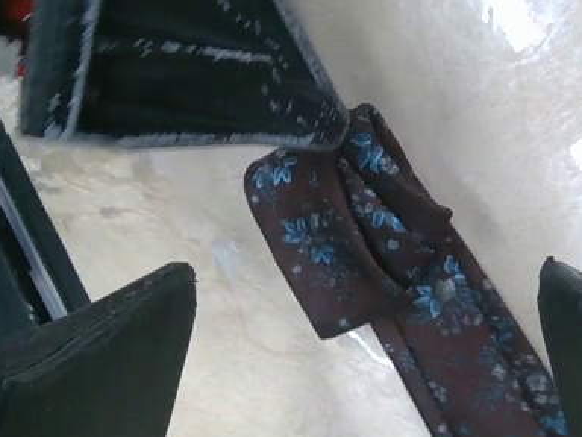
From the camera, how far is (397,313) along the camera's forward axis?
0.228m

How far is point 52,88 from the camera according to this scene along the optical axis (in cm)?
12.6

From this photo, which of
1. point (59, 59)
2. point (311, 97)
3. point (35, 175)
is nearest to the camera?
point (59, 59)

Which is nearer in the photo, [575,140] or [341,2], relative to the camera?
[575,140]

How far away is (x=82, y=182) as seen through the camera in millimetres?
286

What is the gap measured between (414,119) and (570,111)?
0.194 ft

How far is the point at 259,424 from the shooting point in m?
0.263

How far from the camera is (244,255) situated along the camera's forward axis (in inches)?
10.25

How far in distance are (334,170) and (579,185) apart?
94 mm

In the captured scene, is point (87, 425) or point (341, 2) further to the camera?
point (341, 2)

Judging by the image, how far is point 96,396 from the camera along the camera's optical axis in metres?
0.102

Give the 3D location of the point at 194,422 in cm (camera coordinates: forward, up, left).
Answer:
(27.5, -9.0, 4.2)

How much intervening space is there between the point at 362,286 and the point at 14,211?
185 millimetres

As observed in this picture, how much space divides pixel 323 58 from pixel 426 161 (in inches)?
2.35

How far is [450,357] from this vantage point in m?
0.219

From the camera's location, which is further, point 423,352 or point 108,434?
point 423,352

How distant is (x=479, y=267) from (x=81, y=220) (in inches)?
7.10

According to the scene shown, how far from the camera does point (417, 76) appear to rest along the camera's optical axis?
0.229 meters

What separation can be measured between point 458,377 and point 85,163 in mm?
189

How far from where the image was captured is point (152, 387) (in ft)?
0.412

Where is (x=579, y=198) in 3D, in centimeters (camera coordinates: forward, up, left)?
(21.2, 0.8, -10.8)

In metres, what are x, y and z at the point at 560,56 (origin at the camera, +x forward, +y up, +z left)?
(0.210, 0.061, -0.101)

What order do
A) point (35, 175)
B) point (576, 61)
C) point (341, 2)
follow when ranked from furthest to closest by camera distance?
point (35, 175) > point (341, 2) > point (576, 61)
